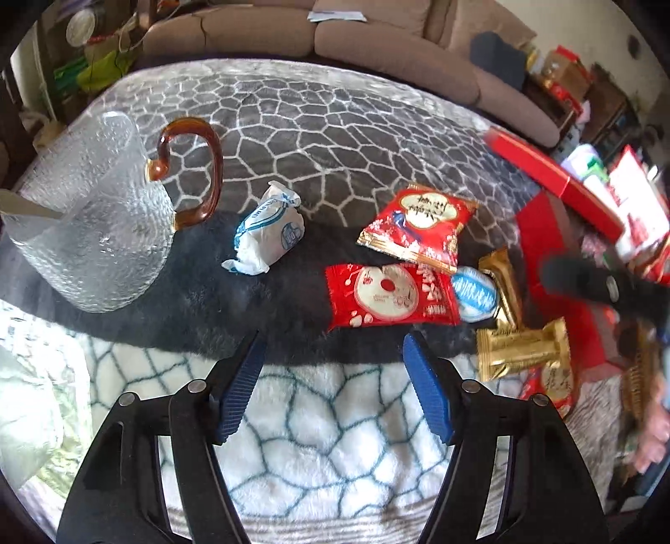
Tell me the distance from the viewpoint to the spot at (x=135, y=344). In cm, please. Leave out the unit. 11.1
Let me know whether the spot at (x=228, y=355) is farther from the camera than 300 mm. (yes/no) No
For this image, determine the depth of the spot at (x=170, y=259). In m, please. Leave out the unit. 0.138
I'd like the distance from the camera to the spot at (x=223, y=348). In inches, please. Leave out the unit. 4.9
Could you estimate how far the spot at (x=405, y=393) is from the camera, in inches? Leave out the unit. 5.3
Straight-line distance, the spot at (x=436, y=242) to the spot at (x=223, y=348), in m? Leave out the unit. 0.141
